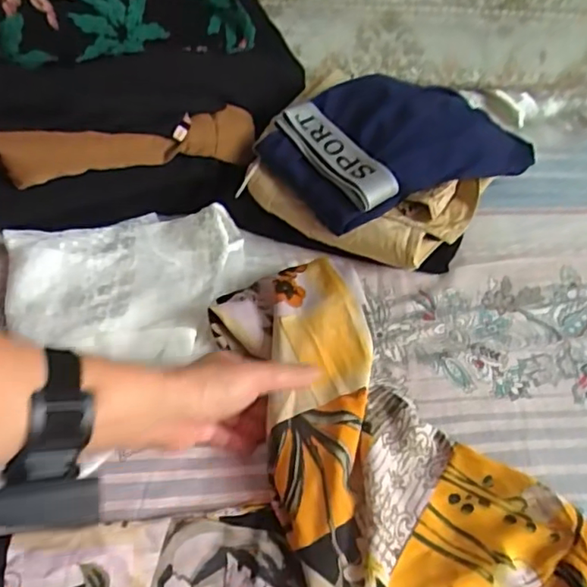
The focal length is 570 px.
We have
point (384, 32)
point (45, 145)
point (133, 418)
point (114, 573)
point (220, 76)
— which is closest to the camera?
point (133, 418)

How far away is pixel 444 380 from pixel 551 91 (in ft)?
1.633

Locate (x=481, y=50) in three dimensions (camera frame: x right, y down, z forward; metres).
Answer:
(0.243, -0.313, 0.741)

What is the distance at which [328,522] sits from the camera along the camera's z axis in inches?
16.08

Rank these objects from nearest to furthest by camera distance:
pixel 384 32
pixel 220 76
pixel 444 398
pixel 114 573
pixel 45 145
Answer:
pixel 114 573, pixel 444 398, pixel 45 145, pixel 220 76, pixel 384 32

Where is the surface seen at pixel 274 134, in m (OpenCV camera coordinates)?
(-0.020, -0.164, 0.595)

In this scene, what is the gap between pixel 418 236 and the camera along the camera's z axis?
1.819 feet

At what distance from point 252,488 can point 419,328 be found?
0.210 meters

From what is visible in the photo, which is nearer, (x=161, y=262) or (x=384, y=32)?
(x=161, y=262)

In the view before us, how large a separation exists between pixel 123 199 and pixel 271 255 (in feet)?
0.531

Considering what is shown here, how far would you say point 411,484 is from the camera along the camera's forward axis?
0.439 meters

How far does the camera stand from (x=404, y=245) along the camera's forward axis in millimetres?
549

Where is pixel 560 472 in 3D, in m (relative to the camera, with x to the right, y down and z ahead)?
(0.210, 0.141, 0.452)

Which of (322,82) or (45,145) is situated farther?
(322,82)

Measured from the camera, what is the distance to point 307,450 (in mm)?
436

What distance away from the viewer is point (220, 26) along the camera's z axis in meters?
0.596

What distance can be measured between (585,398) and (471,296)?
13.7cm

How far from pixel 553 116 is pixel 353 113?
34.0 centimetres

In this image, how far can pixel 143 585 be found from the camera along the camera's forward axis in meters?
0.401

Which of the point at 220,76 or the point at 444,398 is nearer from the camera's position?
the point at 444,398

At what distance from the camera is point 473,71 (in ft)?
2.485

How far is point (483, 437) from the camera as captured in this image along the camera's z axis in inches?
18.40

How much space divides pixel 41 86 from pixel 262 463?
0.381 m
